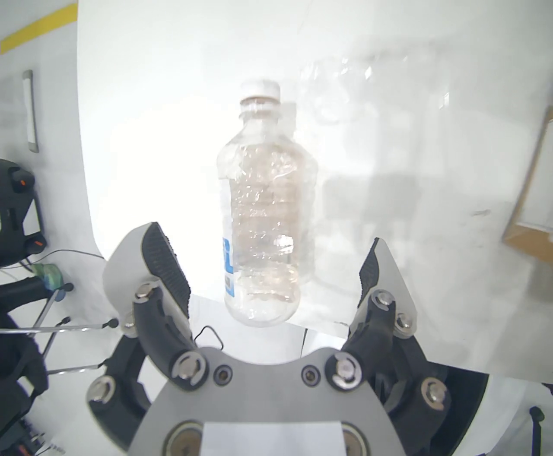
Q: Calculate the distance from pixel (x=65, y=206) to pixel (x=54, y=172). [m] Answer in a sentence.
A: The Euclidean distance from pixel (x=65, y=206) to pixel (x=54, y=172) measures 0.211 m.
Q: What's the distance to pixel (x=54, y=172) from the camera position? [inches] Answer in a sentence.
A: Pixel (x=54, y=172) sits 46.4 in from the camera.
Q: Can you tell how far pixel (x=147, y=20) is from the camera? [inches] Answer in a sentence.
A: From the viewpoint of this photo, pixel (x=147, y=20) is 7.3 in away.
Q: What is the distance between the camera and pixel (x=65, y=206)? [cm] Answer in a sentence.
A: The camera is separated from pixel (x=65, y=206) by 122.3 cm.
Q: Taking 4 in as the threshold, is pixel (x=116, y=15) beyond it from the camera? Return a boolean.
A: true
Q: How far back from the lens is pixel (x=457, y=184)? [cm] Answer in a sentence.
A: The camera is separated from pixel (x=457, y=184) by 15.1 cm.
